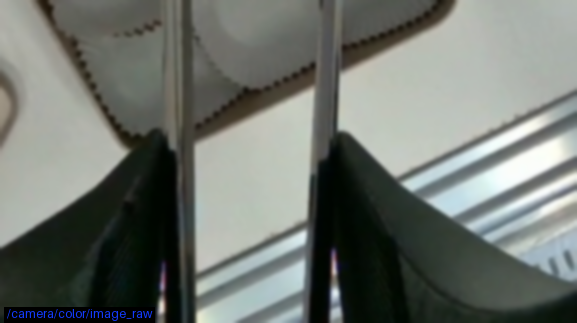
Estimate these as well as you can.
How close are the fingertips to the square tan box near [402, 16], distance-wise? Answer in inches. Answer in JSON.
{"estimate_in": 9.0}

